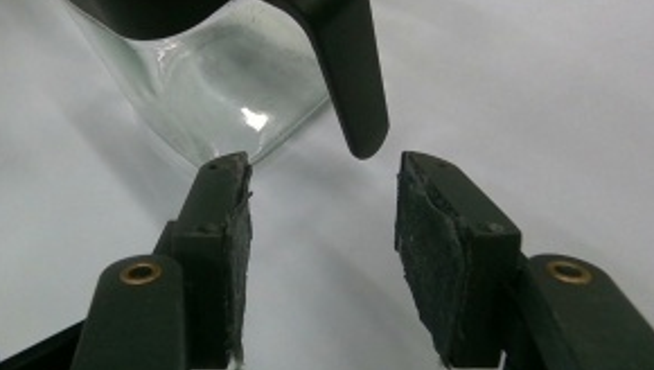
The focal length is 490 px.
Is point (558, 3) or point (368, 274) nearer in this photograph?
point (368, 274)

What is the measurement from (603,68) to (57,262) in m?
0.20

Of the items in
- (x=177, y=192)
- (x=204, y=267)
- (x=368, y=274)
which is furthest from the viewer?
(x=177, y=192)

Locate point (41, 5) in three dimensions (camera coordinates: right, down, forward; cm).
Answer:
(-15.0, -9.4, 24.1)

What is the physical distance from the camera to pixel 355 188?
163 millimetres

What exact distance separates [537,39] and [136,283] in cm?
17.5

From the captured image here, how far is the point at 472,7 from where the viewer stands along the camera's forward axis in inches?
7.88

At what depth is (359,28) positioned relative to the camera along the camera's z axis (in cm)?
11.4

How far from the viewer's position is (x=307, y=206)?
0.528 ft

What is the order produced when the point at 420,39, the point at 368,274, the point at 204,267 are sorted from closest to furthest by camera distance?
the point at 204,267, the point at 368,274, the point at 420,39

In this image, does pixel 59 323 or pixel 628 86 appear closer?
pixel 59 323

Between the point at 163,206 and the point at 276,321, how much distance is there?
0.06 m

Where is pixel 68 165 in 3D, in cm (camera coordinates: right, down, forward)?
(-10.0, -0.7, 18.2)

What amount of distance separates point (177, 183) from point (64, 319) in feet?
0.18

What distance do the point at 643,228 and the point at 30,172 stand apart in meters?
0.21

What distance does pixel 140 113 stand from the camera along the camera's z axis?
0.19 meters

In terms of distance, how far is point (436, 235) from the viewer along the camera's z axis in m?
0.08

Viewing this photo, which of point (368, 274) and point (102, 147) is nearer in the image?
point (368, 274)

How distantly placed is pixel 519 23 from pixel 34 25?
22.5cm

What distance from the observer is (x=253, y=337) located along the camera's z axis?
141 millimetres

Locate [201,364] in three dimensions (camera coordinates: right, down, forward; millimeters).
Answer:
(-19, 27, 72)

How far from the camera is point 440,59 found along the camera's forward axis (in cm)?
18.8

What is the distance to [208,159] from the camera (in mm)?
176
